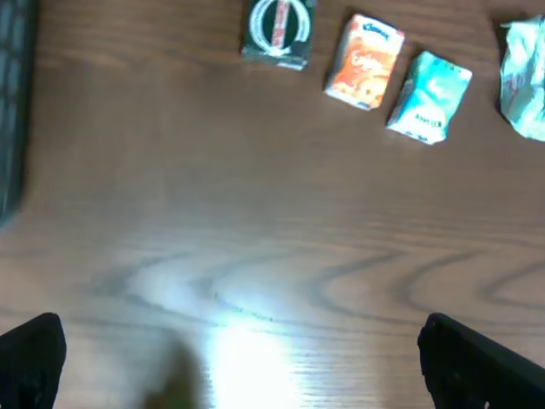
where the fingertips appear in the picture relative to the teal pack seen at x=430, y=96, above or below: Below
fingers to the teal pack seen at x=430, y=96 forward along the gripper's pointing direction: 11 inches
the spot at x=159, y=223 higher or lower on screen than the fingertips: Higher
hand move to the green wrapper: Right: 11 inches, up: 1 inch and forward: 12 inches
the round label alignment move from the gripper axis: Right: 1 inch and up: 3 inches
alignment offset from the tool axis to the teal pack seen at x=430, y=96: Right: 7 inches and up: 1 inch
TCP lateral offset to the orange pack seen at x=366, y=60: Right: 5 inches
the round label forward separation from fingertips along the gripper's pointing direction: 12 inches
